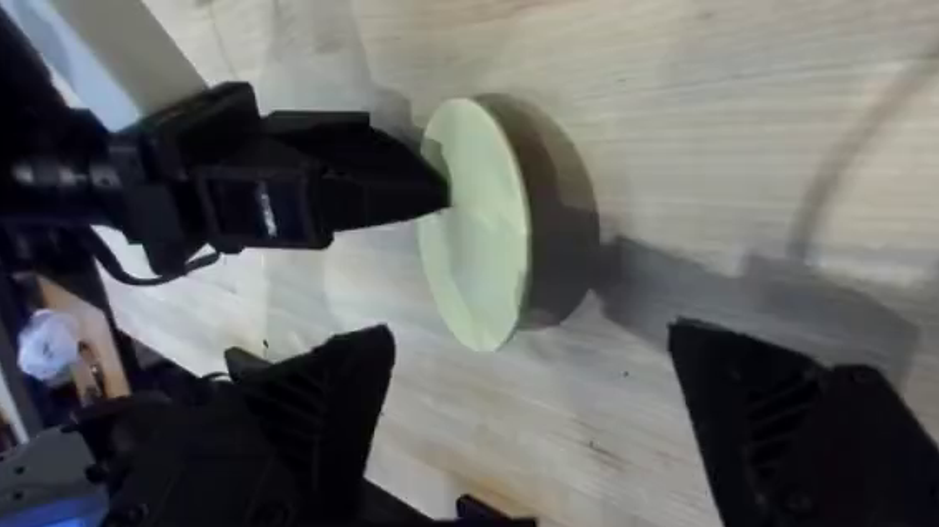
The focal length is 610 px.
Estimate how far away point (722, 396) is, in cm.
14.8
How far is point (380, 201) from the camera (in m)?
0.273
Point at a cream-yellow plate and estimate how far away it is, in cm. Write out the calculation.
Position in the image: (474, 237)
Edge pixels: (474, 101), (474, 348)
Size in the image = 348 - 101 = 247 px
Actual size ≈ 11.0 cm
Depth = focal length × actual size / size in the image = 610 × 11.0 / 247 = 27.2 cm
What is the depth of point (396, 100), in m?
0.319
